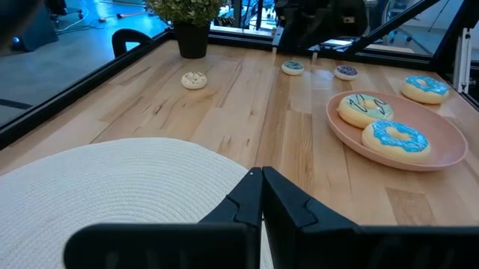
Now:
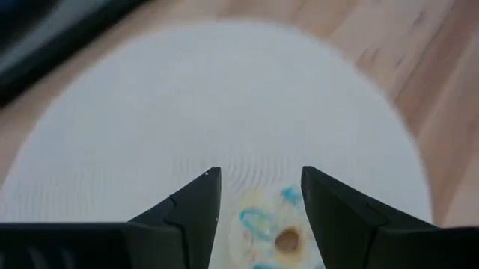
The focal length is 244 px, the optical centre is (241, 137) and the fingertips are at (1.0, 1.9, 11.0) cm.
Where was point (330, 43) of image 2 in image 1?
[194, 142]
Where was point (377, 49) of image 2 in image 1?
[230, 137]
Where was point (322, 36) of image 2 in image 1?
[186, 140]
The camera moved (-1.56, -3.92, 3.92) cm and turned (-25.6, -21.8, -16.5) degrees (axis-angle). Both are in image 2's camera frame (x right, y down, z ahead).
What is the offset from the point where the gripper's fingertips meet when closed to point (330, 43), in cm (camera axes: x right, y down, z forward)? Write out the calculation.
In image 1: (194, 142)
Lens distortion: small
Without the rotation = (194, 142) rotated by (25.6, 21.8, 16.5) degrees = (306, 25)
Parallax in x = 306 - 330 = -24 px
Pixels from centre = 306 - 241 = 65 px
Depth = (focal length * move right - pixels from centre * move ahead) / parallax = (244 * (-1.56) - 65 * 3.92) / (-24) = (-380.64 - 254.8) / (-24) = -635.44 / (-24) = 26.5 cm
Right of the camera ≈ 9.8 cm
Down from the camera ≈ -10.3 cm
From the fingertips = (right, down, depth) - fingertips = (9.8, -10.3, 26.5) - (1.0, 1.9, 11.0) = (8.8, -12.2, 15.5) cm
Between the fingers? no
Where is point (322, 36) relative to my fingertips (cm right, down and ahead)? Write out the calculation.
In image 1: (186, 140)
Lens distortion: small, but there's too little parallax to triangulate reliably
Depth ≈ 27.8 cm
Right of the camera ≈ 9.4 cm
Down from the camera ≈ -11.6 cm
From the fingertips = (right, down, depth) - fingertips = (9.4, -11.6, 27.8) - (1.0, 1.9, 11.0) = (8.4, -13.5, 16.8) cm
Between the fingers? no
